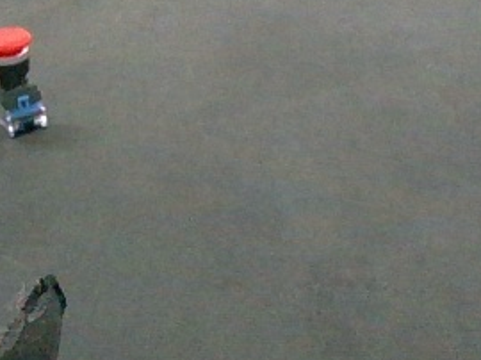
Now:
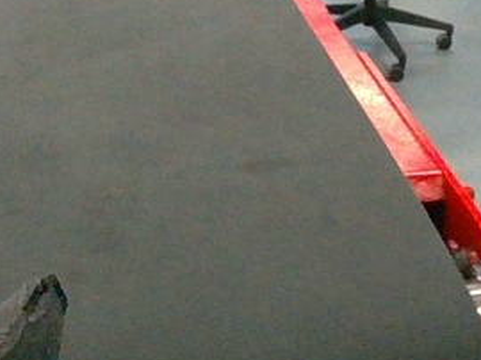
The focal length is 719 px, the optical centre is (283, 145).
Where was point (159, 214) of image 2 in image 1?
[402, 312]
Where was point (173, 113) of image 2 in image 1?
[402, 172]
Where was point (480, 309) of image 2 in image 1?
out of view
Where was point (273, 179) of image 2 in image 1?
out of view
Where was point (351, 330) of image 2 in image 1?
out of view
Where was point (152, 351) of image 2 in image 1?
out of view
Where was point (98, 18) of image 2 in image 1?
[306, 43]
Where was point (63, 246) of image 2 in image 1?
[292, 341]
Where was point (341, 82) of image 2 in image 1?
out of view
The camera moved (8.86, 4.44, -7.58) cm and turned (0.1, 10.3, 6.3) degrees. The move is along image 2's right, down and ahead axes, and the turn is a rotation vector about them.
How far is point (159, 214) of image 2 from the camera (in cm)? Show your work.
Same point in image 1: (402, 312)
Lens distortion: small
Corrected for the turn = (402, 312) rotated by (-0.1, -10.3, -6.3) degrees = (289, 304)
Parallax in x = 289 − 159 = 130 px
Pixels from centre = 289 − 283 = 6 px
Depth = (focal length × move right − pixels from centre × move ahead) / parallax = (719 × 8.86 − 6 × (-7.58)) / 130 = (6370.34 − (-45.48)) / 130 = 6415.82 / 130 = 49.4 cm
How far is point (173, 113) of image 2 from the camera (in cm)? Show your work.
Same point in image 1: (402, 172)
Lens distortion: small
Corrected for the turn = (402, 172) rotated by (-0.1, -10.3, -6.3) degrees = (274, 167)
Parallax in x = 274 − 173 = 101 px
Pixels from centre = 274 − 283 = -9 px
Depth = (focal length × move right − pixels from centre × move ahead) / parallax = (719 × 8.86 − (-9) × (-7.58)) / 101 = (6370.34 − 68.22) / 101 = 6302.12 / 101 = 62.4 cm
